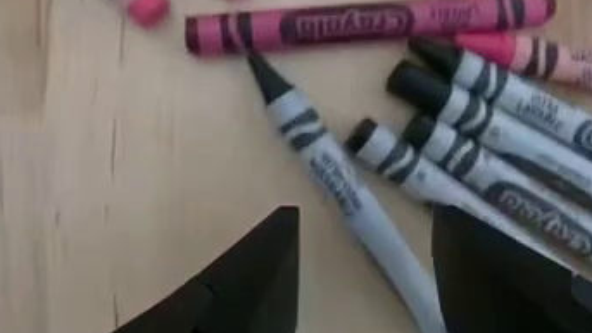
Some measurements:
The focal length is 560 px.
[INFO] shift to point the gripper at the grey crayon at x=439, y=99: right: 1 centimetre and up: 2 centimetres
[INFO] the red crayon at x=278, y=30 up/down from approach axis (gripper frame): up: 3 centimetres
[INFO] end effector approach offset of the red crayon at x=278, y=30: 2 centimetres
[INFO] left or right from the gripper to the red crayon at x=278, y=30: left
